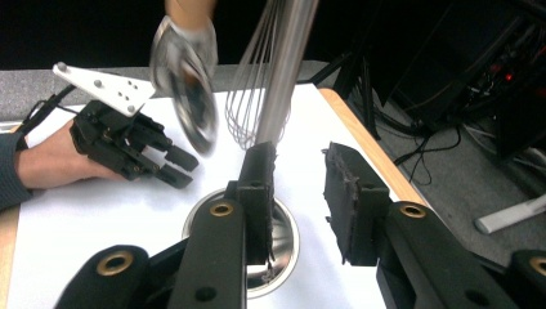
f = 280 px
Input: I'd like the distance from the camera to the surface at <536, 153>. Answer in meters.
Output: The camera is 1.646 meters from the surface at <536, 153>.
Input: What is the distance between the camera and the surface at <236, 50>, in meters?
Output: It's roughly 1.413 meters from the lens.
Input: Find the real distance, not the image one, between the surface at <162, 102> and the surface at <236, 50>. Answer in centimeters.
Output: They're about 102.5 centimeters apart.
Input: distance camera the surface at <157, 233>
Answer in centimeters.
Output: Depth: 33.9 centimeters.
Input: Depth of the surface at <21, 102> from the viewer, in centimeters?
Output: I'd estimate 119.4 centimeters.
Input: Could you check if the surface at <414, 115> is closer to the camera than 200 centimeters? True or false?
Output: True.
